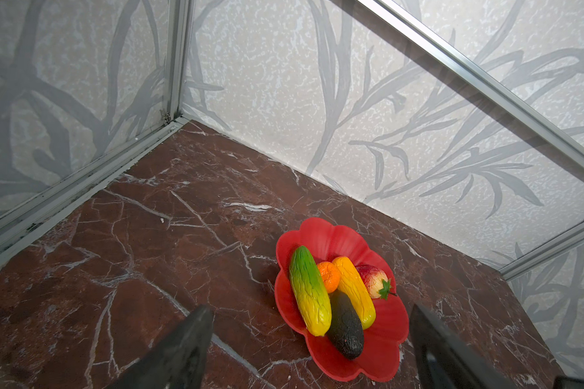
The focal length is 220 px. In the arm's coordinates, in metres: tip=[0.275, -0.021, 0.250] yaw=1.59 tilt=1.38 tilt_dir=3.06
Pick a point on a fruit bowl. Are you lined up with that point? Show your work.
Fruit bowl: at (329, 240)
Spot straight below the gripper: below the image
Gap right in the image ≈ 0.160 m
Gap up in the image ≈ 0.255 m
Image right, in the arm's axes = (cos(yaw), sin(yaw)) = (cos(1.59), sin(1.59)) = (-0.019, 1.000)
Image up, in the arm's axes = (-sin(yaw), cos(yaw)) = (-1.000, -0.019)
Move = gap right · image right + gap up · image up = 0.160 · (-0.019, 1.000) + 0.255 · (-1.000, -0.019) = (-0.258, 0.155) m
Goal = tip + move = (0.275, -0.021) + (-0.258, 0.155) = (0.017, 0.134) m
Length of the move = √((-0.258)² + 0.155²) = 0.301 m
Lined up (within 0.02 m)? 0.301 ≥ 0.02, so no
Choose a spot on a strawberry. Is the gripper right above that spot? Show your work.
Strawberry: at (373, 276)
Spot straight below the gripper: below the image
Gap right in the image ≈ 0.227 m
Gap up in the image ≈ 0.180 m
Image right, in the arm's axes = (cos(yaw), sin(yaw)) = (cos(1.59), sin(1.59)) = (-0.019, 1.000)
Image up, in the arm's axes = (-sin(yaw), cos(yaw)) = (-1.000, -0.019)
Move = gap right · image right + gap up · image up = 0.227 · (-0.019, 1.000) + 0.180 · (-1.000, -0.019) = (-0.184, 0.224) m
Goal = tip + move = (0.275, -0.021) + (-0.184, 0.224) = (0.091, 0.203) m
Length of the move = √((-0.184)² + 0.224²) = 0.290 m
Lined up (within 0.02 m)? 0.290 ≥ 0.02, so no
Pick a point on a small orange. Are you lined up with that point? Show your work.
Small orange: at (329, 272)
Spot straight below the gripper: below the image
Gap right in the image ≈ 0.143 m
Gap up in the image ≈ 0.173 m
Image right, in the arm's axes = (cos(yaw), sin(yaw)) = (cos(1.59), sin(1.59)) = (-0.019, 1.000)
Image up, in the arm's axes = (-sin(yaw), cos(yaw)) = (-1.000, -0.019)
Move = gap right · image right + gap up · image up = 0.143 · (-0.019, 1.000) + 0.173 · (-1.000, -0.019) = (-0.176, 0.140) m
Goal = tip + move = (0.275, -0.021) + (-0.176, 0.140) = (0.099, 0.119) m
Length of the move = √((-0.176)² + 0.140²) = 0.225 m
Lined up (within 0.02 m)? 0.225 ≥ 0.02, so no
